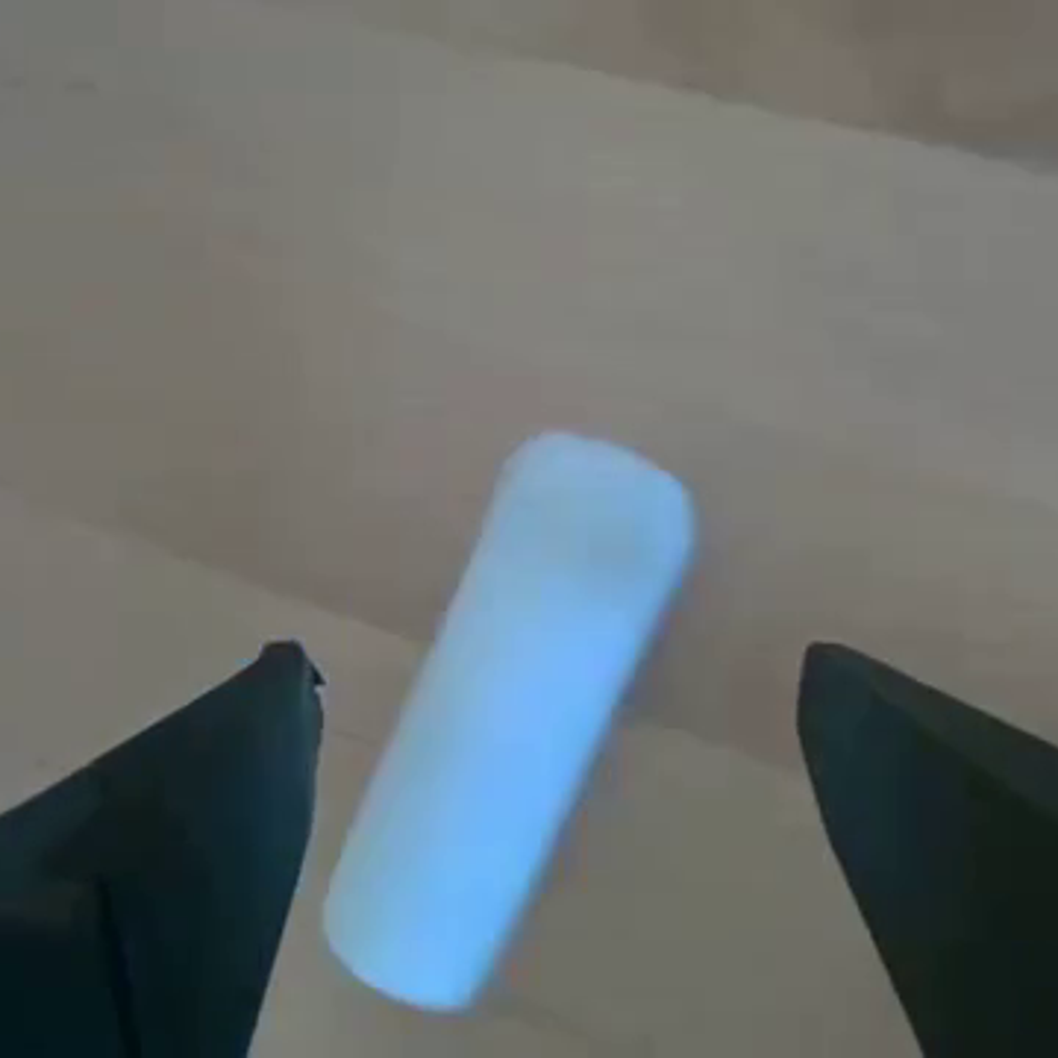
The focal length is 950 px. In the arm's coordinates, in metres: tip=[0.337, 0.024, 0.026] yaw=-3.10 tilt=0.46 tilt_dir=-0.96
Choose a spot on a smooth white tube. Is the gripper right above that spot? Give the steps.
Smooth white tube: pixel (509, 721)
Spot straight below the gripper: (605, 665)
Gap right in the image ≈ -0.012 m
Gap up in the image ≈ -0.007 m
Image right, in the arm's axes = (cos(yaw), sin(yaw)) = (cos(-3.10), sin(-3.10)) = (-0.999, -0.042)
Image up, in the arm's axes = (-sin(yaw), cos(yaw)) = (0.042, -0.999)
Move = gap right * image right + gap up * image up = -0.012 * (-0.999, -0.042) + (-0.007) * (0.042, -0.999) = (0.012, 0.007) m
Target = tip + move = (0.337, 0.024) + (0.012, 0.007) = (0.349, 0.031) m
Distance to move = sqrt(0.012^2 + 0.007^2) = 0.014 m
Lined up (within 0.02 m)? 0.014 < 0.02, so yes
